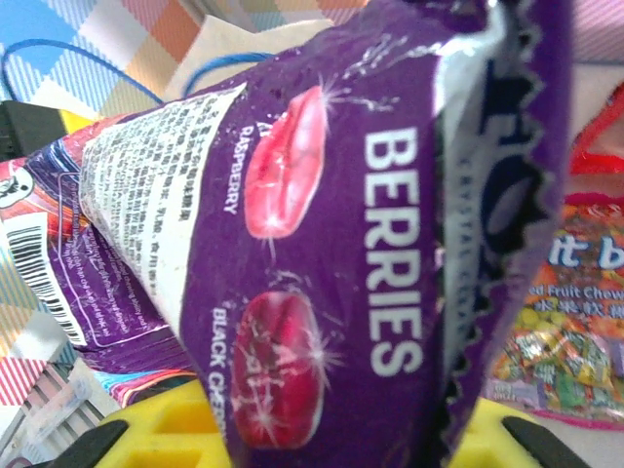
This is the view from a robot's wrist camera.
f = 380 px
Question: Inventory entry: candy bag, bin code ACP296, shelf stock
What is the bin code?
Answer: ACP296

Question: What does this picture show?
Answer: A purple bag of berry-flavoured candy is seen close up, with another colourful candy packet and patterned cloth behind it.

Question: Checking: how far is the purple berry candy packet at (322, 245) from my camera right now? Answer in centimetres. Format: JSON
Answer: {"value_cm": 5.0}

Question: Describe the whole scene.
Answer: A shiny purple candy bag with pictures of red and pink sweets fills the middle of the view, above yellow and dark gripper parts at the bottom edge. A colourful fruit chew packet lies to the right. Checked, multicoloured cloth and a blue cord or strap are visible at the upper left.

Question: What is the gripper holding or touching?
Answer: It appears to be holding a purple candy bag.

